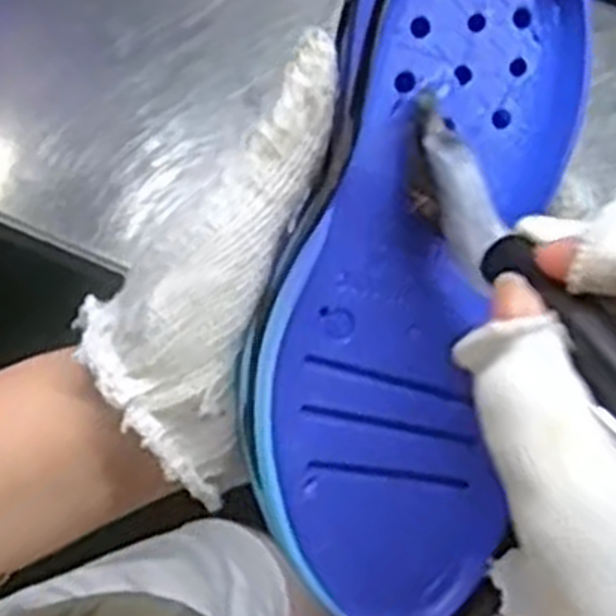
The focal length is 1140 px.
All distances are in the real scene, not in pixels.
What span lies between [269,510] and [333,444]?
0.086ft

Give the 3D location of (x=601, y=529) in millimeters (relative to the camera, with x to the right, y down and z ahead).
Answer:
(64, 48, 250)

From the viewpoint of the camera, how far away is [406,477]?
0.343 m

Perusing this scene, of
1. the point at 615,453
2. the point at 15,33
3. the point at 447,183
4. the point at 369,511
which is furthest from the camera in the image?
the point at 15,33

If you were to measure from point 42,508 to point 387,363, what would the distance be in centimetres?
11.1

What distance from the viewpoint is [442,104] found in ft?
1.083

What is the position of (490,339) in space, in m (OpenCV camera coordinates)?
(0.042, 0.007, 0.261)

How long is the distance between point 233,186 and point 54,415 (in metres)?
0.085

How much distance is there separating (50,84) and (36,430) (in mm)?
309

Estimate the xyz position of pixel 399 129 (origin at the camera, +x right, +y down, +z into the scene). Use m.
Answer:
(0.027, -0.052, 0.327)

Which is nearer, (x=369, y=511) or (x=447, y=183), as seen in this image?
(x=447, y=183)

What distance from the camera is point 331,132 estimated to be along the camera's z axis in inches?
12.64

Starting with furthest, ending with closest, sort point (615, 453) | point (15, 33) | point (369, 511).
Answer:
point (15, 33) > point (369, 511) > point (615, 453)

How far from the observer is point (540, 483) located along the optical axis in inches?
10.10

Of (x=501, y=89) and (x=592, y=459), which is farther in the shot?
(x=501, y=89)

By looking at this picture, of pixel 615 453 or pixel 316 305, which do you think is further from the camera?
pixel 316 305

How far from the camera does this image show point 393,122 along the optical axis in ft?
1.072

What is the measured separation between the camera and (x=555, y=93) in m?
0.331

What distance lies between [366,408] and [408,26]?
11.3cm

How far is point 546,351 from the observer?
0.857ft

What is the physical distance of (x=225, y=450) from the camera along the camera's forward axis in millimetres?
339

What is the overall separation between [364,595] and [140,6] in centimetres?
37.8

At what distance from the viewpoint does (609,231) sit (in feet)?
0.852
